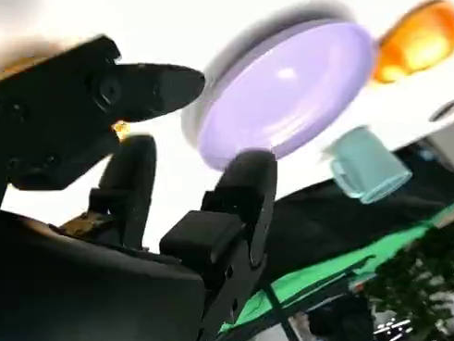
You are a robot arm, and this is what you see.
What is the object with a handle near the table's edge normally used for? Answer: Drinking beverages
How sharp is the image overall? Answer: The image is somewhat blurry, as if the camera was moving.
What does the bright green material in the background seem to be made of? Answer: Fabric
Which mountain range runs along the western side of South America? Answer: The Andes
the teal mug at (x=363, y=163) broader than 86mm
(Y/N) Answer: Y
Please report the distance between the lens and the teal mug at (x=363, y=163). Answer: Around 527mm
